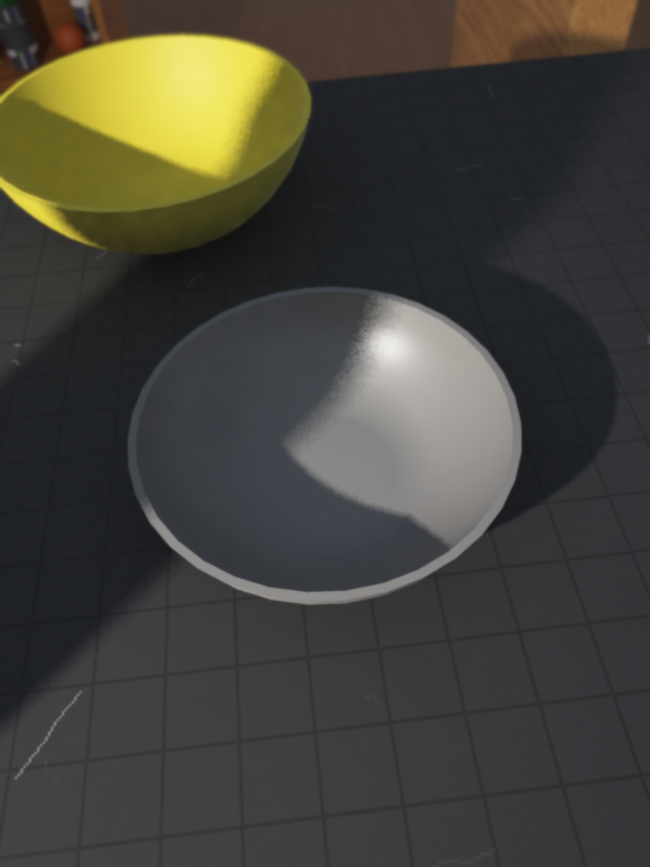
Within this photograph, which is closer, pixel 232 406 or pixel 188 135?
pixel 232 406

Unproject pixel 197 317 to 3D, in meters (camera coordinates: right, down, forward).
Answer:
(-0.062, -0.057, 0.348)

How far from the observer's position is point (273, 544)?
26.6 cm

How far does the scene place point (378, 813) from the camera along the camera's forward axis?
0.214 m

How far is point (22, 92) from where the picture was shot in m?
0.381

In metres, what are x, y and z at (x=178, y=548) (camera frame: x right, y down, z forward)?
(-0.047, 0.037, 0.228)

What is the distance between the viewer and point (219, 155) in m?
0.419

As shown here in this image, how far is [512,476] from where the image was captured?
0.782 ft

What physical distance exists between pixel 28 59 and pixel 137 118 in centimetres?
144.4

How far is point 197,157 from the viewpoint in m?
0.421

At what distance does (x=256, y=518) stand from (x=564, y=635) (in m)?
0.118

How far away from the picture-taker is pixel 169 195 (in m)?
0.403

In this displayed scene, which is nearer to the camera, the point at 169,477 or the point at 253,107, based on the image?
the point at 169,477

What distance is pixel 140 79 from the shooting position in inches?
16.33

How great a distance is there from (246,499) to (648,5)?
301.0cm

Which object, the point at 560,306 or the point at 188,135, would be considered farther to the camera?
the point at 188,135

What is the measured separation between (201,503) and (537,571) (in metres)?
0.126
